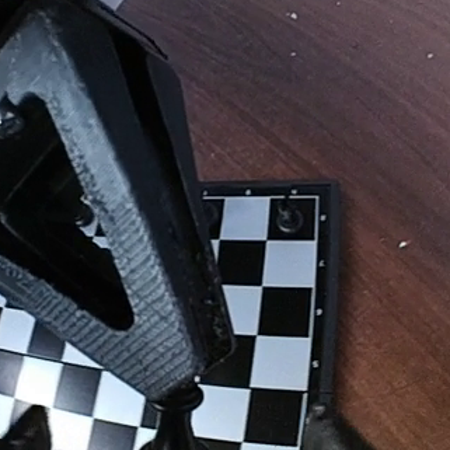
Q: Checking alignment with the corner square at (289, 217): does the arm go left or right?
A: right
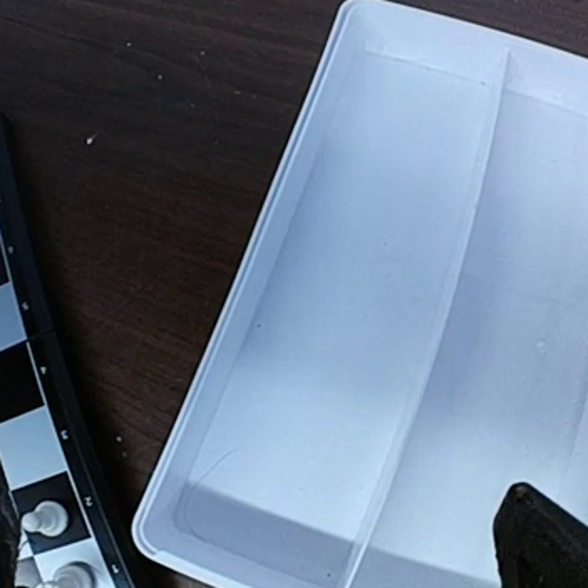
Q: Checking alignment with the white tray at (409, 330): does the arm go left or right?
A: right
